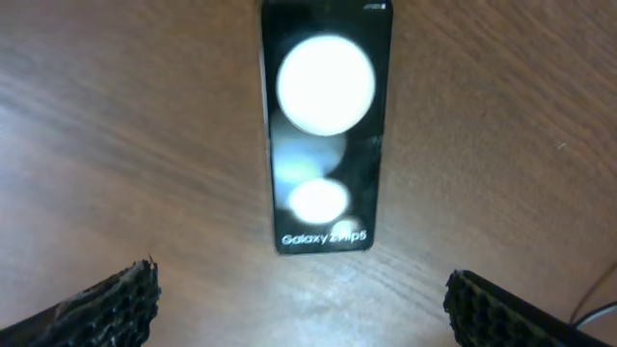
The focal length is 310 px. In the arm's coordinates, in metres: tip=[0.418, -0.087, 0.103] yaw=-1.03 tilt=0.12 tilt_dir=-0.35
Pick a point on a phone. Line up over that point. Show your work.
Phone: pixel (323, 135)
Going straight down, the gripper lands at: (292, 163)
Offset right in the image ≈ 0.019 m
Offset up in the image ≈ 0.019 m
Image right, in the arm's axes = (cos(yaw), sin(yaw)) = (cos(-1.03), sin(-1.03)) = (0.515, -0.857)
Image up, in the arm's axes = (-sin(yaw), cos(yaw)) = (0.857, 0.515)
Move = offset right × image right + offset up × image up = 0.019 × (0.515, -0.857) + 0.019 × (0.857, 0.515) = (0.026, -0.006) m
Target = tip + move = (0.418, -0.087) + (0.026, -0.006) = (0.444, -0.093) m
Distance to move = √(0.026² + (-0.006)²) = 0.027 m
Lined up to begin with (within 0.02 m)? 0.027 ≥ 0.02, so no
